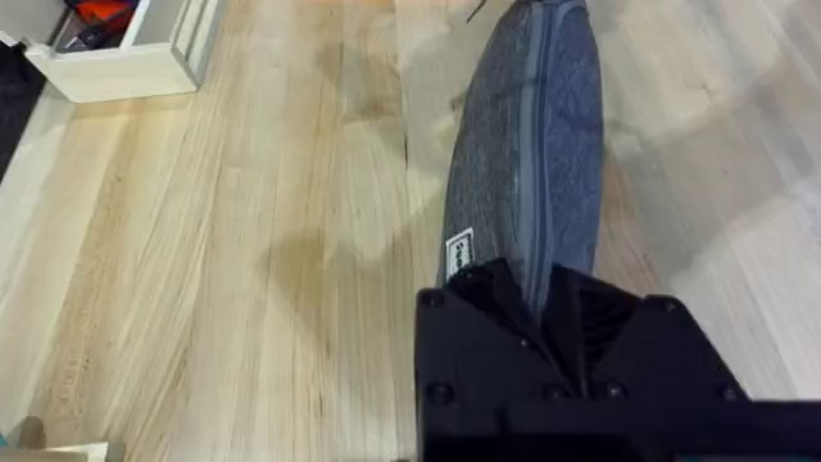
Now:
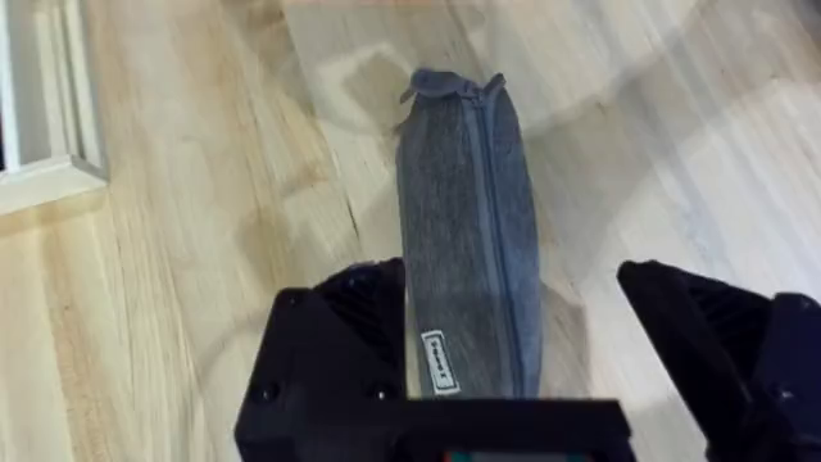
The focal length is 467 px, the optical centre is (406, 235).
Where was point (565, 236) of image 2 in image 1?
[643, 205]
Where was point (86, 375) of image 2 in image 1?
[108, 238]
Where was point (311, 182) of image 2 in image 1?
[375, 114]
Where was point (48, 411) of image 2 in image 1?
[61, 262]
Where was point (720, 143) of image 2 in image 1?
out of view
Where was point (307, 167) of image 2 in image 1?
[376, 101]
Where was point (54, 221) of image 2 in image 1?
[141, 111]
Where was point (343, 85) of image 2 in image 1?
[431, 42]
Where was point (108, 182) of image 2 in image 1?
[197, 88]
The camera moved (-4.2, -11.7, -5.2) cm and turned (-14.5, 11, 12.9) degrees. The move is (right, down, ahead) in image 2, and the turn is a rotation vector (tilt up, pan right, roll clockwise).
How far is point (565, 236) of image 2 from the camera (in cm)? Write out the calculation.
Match in image 1: (643, 205)
Lens distortion: small
Corrected for the turn = (643, 205) rotated by (14.5, -11, -12.9) degrees = (525, 46)
Parallax in y = 46 − 236 = -190 px
Pixels from centre = 46 − 235 = -189 px
Depth = (focal length × move down − pixels from centre × move ahead) / parallax = (467 × (-11.7) − (-189) × (-5.2)) / (-190) = (-5463.9 − 982.8) / (-190) = -6446.7 / (-190) = 33.9 cm
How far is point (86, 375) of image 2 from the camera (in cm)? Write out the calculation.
Match in image 1: (108, 238)
Lens distortion: small
Corrected for the turn = (108, 238) rotated by (14.5, -11, -12.9) degrees = (-47, 200)
Parallax in y = 200 − 375 = -175 px
Pixels from centre = 200 − 235 = -35 px
Depth = (focal length × move down − pixels from centre × move ahead) / parallax = (467 × (-11.7) − (-35) × (-5.2)) / (-175) = (-5463.9 − 182) / (-175) = -5645.9 / (-175) = 32.3 cm
